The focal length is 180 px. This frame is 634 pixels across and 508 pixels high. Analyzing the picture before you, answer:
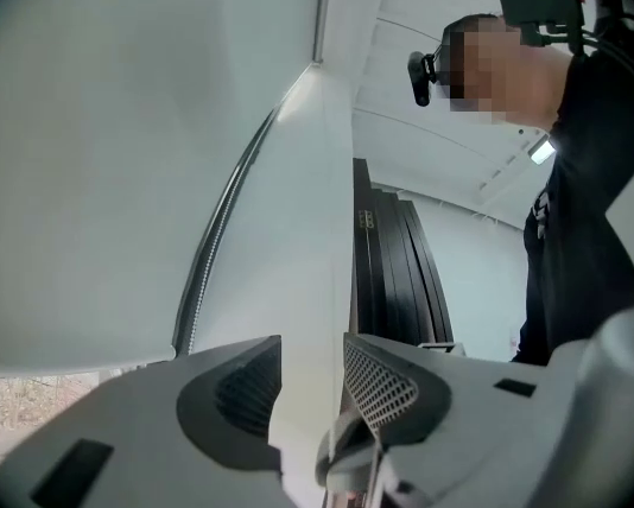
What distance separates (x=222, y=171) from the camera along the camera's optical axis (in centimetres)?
29.4

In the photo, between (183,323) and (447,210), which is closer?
(183,323)

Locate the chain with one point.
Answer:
[204,279]

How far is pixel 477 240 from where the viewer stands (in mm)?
1785

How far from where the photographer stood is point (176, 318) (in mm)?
224

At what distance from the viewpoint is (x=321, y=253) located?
0.32 meters

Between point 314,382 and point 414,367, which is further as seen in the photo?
point 314,382

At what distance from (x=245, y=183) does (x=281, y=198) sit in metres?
0.10

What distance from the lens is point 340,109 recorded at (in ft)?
1.73

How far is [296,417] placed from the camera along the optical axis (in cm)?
21.5

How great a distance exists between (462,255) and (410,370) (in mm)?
2226

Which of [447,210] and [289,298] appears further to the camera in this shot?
[447,210]

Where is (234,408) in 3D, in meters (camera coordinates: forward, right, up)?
(0.060, -0.036, -0.069)

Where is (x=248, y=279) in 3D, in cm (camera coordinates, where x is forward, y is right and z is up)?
(28.7, -11.4, -4.3)

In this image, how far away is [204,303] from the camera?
0.26 meters

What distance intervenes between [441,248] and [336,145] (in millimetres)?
1731

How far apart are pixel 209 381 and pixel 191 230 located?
0.26m

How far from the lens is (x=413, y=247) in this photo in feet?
1.82
